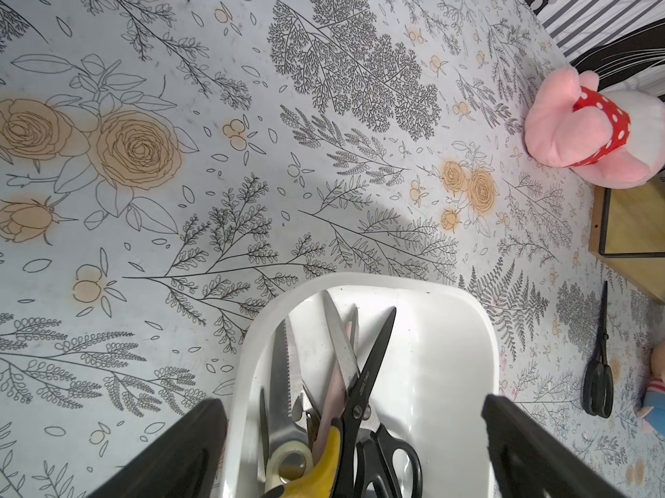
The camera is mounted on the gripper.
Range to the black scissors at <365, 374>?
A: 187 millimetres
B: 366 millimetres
A: 187 millimetres
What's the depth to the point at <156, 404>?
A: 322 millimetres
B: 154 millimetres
B: 154 millimetres
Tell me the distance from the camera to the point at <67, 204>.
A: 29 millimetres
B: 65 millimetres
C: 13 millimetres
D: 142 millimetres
D: 142 millimetres
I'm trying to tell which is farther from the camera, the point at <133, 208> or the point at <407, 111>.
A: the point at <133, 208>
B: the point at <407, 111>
B: the point at <407, 111>
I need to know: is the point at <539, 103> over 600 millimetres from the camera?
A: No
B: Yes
A: No
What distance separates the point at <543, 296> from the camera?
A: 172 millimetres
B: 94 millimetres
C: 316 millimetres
C: 316 millimetres
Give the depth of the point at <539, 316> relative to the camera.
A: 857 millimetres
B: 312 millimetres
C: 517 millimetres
B: 312 millimetres
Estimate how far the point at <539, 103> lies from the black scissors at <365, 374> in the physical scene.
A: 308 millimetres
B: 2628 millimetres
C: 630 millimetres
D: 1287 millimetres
A: 308 millimetres
